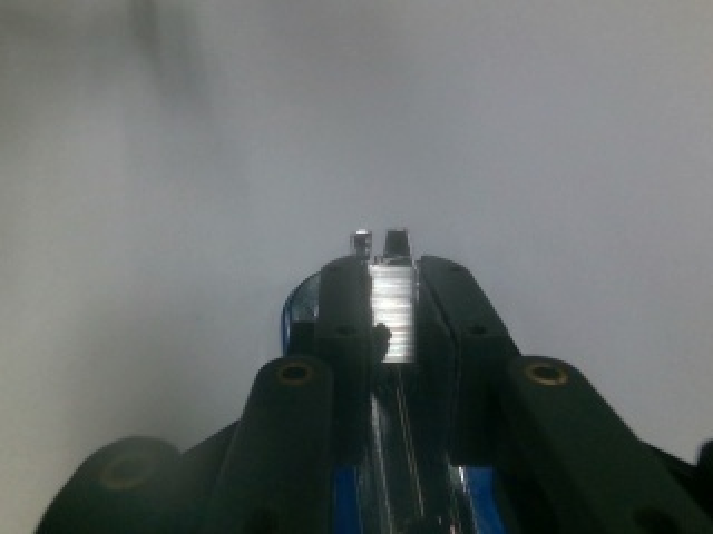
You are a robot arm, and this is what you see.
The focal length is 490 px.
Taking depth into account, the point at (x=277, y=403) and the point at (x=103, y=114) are 7.1 inches apart.
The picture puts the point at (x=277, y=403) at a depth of 2.5 inches.
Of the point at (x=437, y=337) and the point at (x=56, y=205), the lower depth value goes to the point at (x=437, y=337).
